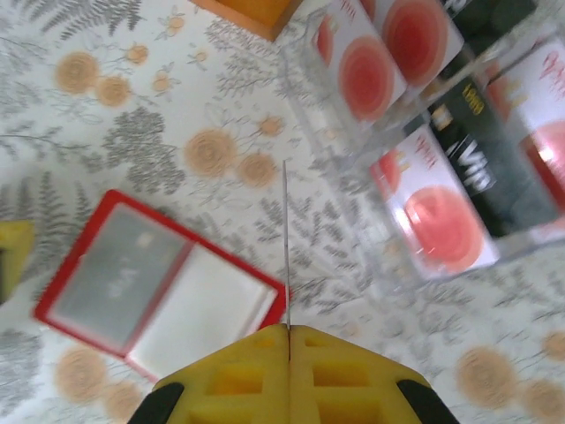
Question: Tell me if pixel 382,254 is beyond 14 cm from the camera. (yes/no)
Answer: yes

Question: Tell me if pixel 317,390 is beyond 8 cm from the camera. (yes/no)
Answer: no

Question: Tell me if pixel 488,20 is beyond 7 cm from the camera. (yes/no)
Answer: yes

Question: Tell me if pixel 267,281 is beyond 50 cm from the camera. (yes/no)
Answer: no

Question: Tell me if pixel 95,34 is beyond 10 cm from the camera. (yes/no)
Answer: yes

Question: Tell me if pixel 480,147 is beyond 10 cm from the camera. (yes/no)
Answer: yes

